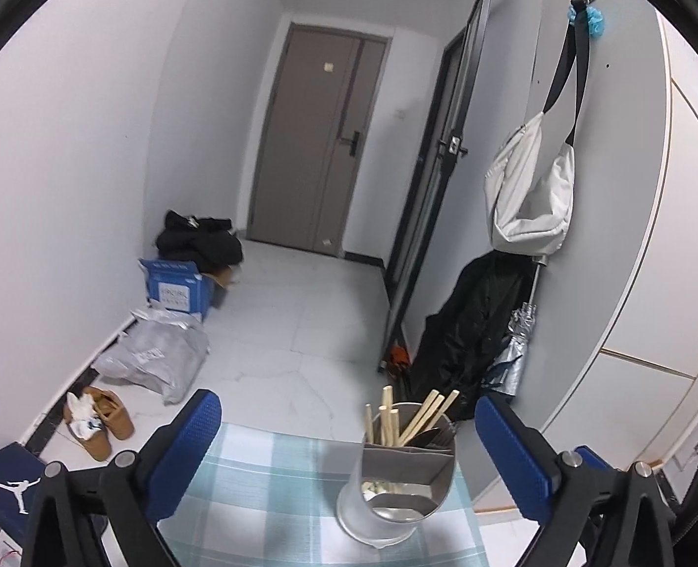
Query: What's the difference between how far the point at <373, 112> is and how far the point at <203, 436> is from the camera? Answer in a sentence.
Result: The depth of the point at <373, 112> minus the depth of the point at <203, 436> comes out to 208.8 centimetres.
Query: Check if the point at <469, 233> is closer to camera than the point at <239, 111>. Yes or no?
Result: Yes.
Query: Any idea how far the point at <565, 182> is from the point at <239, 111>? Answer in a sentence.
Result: In the real scene, the point at <565, 182> and the point at <239, 111> are separated by 207.2 centimetres, point to point.
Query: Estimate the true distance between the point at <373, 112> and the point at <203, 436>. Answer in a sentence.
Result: The segment joining the point at <373, 112> and the point at <203, 436> has a length of 254.9 centimetres.
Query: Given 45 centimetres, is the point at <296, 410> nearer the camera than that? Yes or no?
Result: No.
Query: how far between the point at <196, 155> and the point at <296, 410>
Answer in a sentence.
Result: From the point at <196, 155> to the point at <296, 410> it is 139.9 centimetres.
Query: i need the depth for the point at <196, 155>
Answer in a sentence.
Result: The image puts the point at <196, 155> at a depth of 141.6 centimetres.
